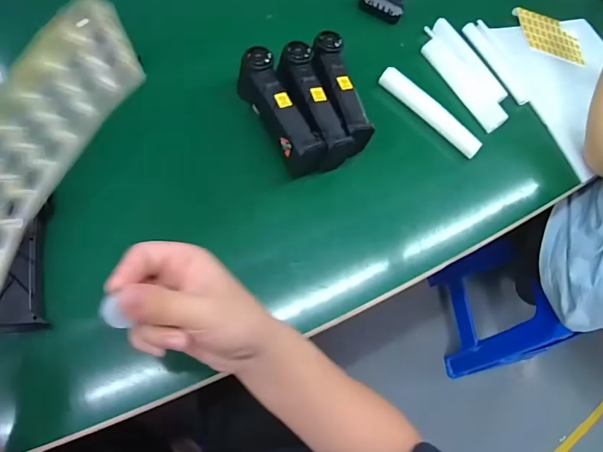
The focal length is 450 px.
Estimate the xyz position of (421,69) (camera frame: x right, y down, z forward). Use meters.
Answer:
(0.181, -0.237, 0.633)

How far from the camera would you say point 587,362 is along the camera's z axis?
1.312 m

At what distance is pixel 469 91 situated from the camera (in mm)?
623

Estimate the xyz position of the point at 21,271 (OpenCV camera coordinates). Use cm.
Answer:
(-28.1, 4.4, 38.4)

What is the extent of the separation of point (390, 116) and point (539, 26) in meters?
0.449

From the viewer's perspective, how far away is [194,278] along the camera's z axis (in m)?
0.313

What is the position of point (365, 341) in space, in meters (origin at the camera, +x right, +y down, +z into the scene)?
(0.171, 0.305, 1.152)

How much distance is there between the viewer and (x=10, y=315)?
0.369 metres

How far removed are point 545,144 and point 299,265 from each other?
0.463 m

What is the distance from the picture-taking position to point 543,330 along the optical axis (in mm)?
887

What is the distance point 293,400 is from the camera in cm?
34.5

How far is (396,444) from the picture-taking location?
370 mm

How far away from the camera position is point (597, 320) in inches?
29.05

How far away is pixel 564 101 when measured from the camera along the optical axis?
68.5 cm
